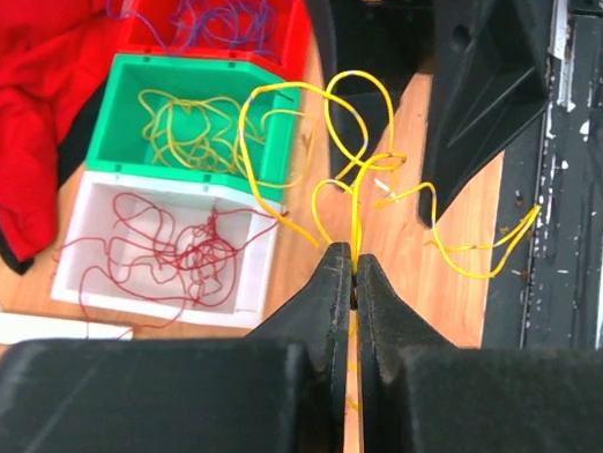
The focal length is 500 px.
Question: Tell me the width of the white plastic bin in the real world.
Answer: About 4.6 inches.

Question: how far the green tray seen at column 195, row 79 from the white plastic bin seen at column 230, row 309
Answer: About 9.0 inches.

Question: How long is the white plastic bin?
Answer: About 7.3 inches.

